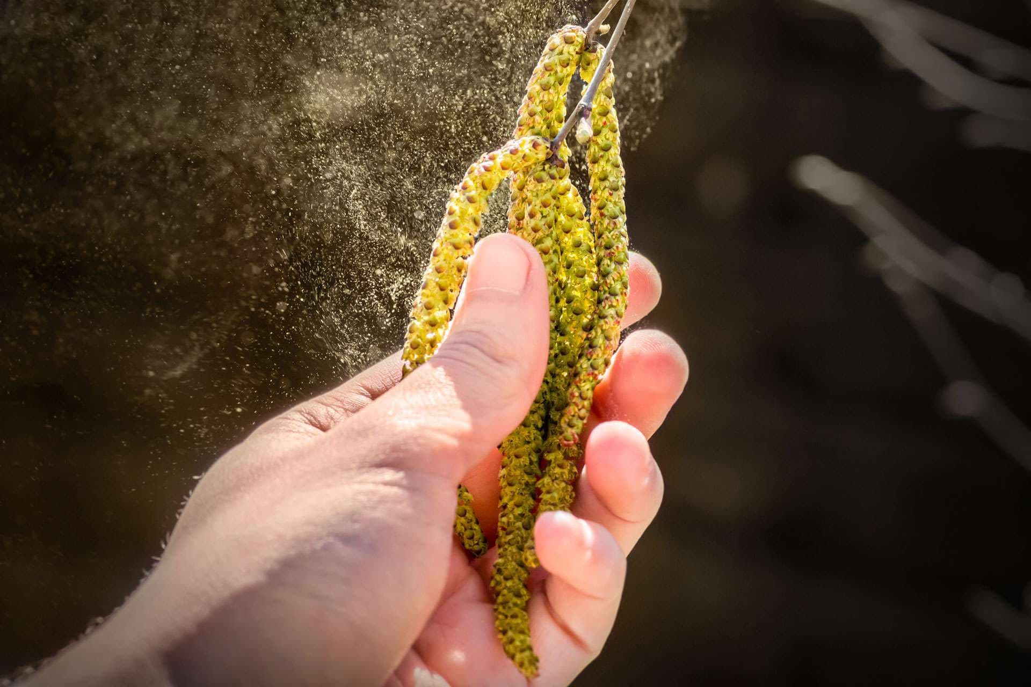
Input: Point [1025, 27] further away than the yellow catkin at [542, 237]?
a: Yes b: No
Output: a
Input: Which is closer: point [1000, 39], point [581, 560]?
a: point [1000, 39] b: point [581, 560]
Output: b
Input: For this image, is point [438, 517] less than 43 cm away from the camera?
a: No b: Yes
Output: b
